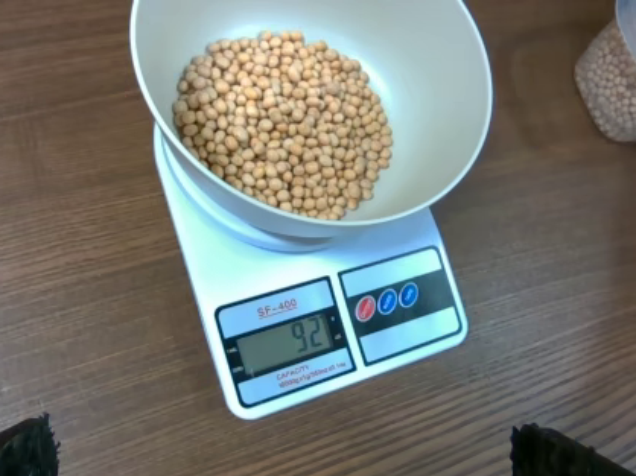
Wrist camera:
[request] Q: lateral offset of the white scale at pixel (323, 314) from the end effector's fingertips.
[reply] I'd say 1.5 centimetres right.
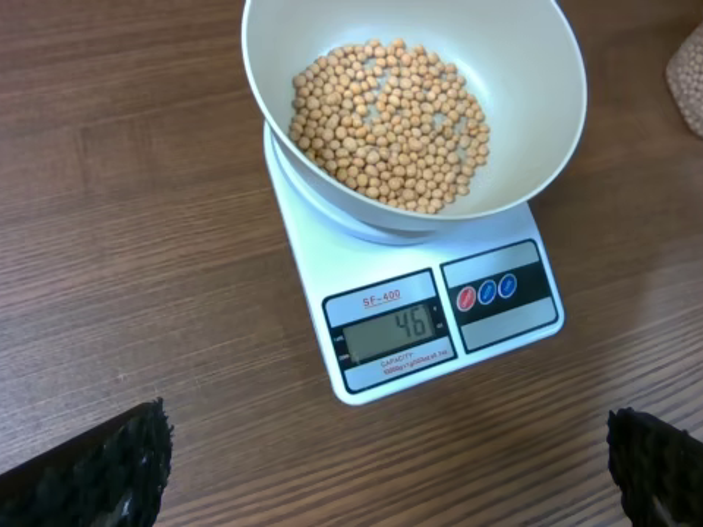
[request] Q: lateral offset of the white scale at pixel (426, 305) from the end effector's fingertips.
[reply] I'd say 1.5 centimetres right.
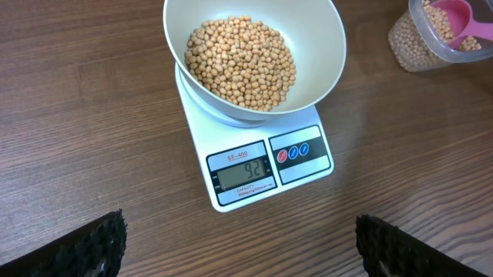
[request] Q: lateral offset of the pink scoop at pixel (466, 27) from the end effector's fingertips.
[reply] I'd say 28.3 centimetres right.
